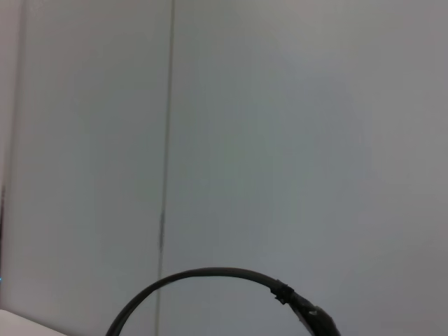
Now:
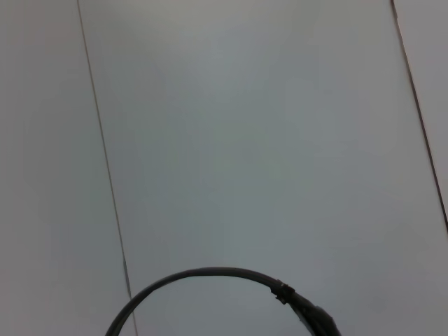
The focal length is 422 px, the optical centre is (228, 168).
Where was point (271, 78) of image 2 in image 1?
[369, 63]
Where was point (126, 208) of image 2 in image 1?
[180, 162]
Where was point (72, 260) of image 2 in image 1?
[114, 200]
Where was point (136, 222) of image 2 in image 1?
[187, 179]
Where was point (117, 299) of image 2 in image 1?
[149, 248]
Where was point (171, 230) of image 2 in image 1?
[221, 195]
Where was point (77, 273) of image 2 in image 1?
[116, 213]
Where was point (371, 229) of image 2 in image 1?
[438, 246]
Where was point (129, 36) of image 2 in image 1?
out of view
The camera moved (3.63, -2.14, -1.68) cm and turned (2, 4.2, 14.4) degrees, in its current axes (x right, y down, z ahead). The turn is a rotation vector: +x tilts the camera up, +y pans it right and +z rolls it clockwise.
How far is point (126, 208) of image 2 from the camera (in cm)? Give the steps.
Same point in image 1: (180, 162)
Lens distortion: small
With the camera's turn undone = (180, 162) rotated by (-2, -4.2, -14.4) degrees = (150, 193)
Parallax in x = 150 - 126 = 24 px
Pixels from centre = 150 - 228 = -78 px
Depth = (focal length * move right - pixels from centre * move ahead) / parallax = (422 * 3.63 - (-78) * (-1.68)) / 24 = (1531.86 - 131.04) / 24 = 1400.82 / 24 = 58.4 cm
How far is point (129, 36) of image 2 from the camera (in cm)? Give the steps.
Same point in image 1: out of view, so can't triangulate
Depth ≈ 56.8 cm
